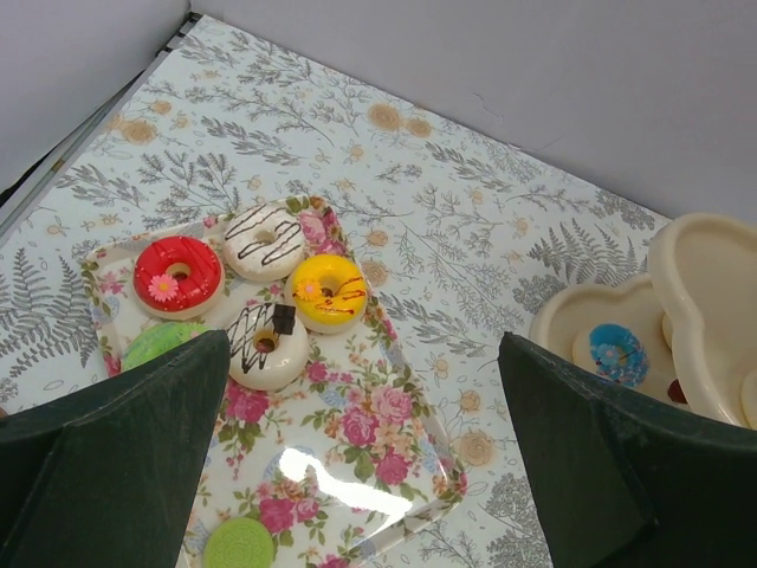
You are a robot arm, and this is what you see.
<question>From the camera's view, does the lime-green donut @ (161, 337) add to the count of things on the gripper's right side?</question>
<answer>no</answer>
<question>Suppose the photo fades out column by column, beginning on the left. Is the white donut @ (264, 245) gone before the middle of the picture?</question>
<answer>yes</answer>
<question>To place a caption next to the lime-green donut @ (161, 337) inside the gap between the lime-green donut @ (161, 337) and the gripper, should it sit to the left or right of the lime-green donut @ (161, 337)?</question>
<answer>right</answer>
